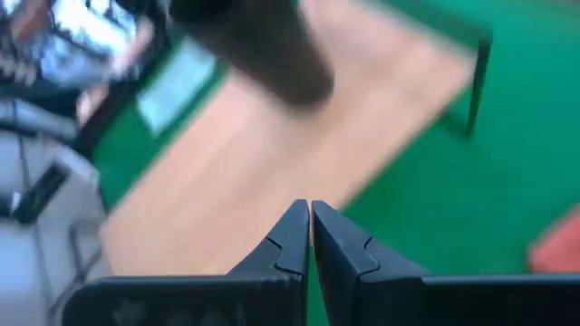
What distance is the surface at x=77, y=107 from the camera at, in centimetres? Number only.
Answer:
78.2
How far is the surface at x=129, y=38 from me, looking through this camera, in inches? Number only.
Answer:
29.5
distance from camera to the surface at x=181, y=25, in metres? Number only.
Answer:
0.184
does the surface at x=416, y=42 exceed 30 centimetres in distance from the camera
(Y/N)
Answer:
N.
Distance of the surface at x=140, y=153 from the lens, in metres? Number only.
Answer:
0.608
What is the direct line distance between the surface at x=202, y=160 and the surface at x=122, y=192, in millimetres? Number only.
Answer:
385
